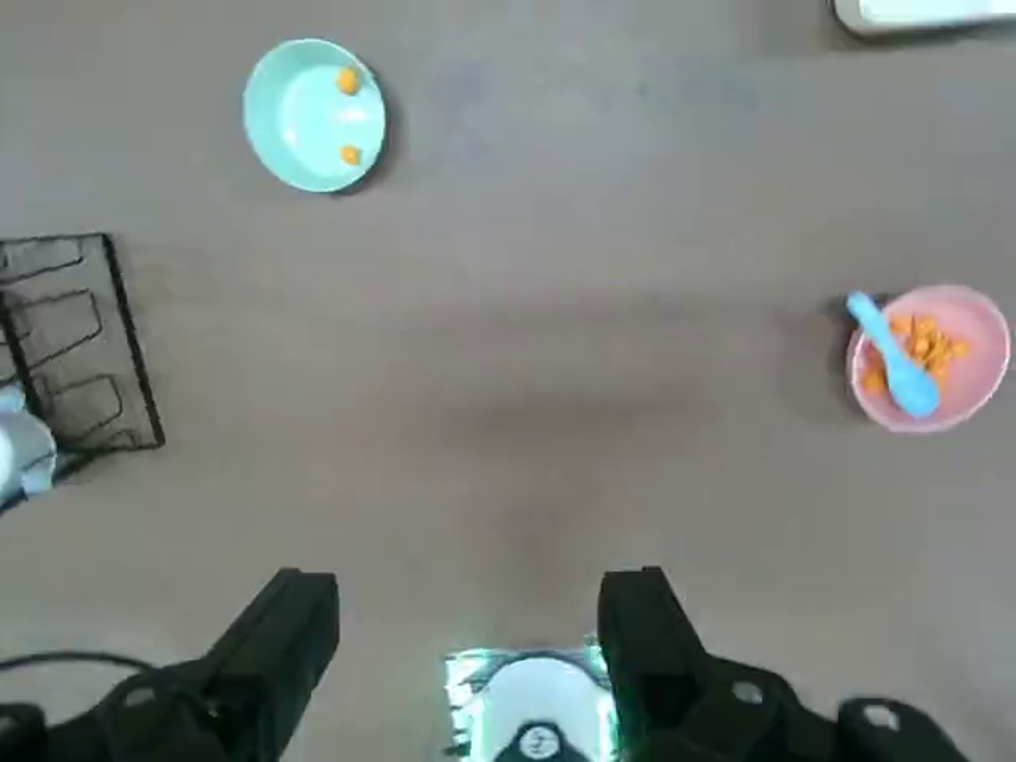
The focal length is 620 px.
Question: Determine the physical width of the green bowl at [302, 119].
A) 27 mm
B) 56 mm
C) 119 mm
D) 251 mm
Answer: C) 119 mm

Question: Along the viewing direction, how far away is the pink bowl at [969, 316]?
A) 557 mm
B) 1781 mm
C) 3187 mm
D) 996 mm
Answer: A) 557 mm

